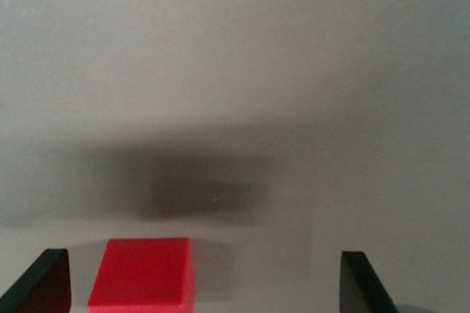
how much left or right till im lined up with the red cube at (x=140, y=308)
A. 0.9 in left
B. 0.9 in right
A
